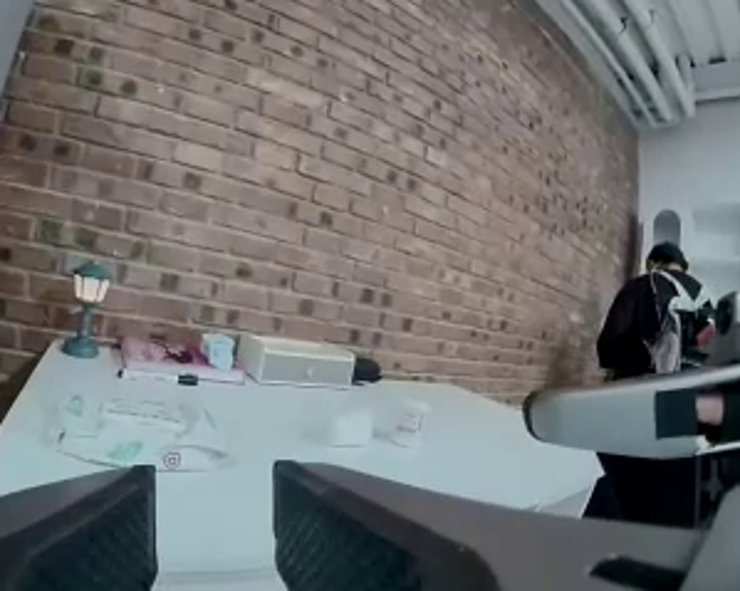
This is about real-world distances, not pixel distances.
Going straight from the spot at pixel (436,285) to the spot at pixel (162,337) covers 87 centimetres.
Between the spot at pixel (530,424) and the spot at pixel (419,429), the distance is 47 centimetres.
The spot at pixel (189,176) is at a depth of 73 centimetres.
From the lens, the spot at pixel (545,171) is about 172 centimetres away.
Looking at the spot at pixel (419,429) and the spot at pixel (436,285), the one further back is the spot at pixel (436,285).
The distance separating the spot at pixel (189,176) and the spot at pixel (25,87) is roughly 41 centimetres.
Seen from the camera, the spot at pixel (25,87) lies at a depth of 47 centimetres.
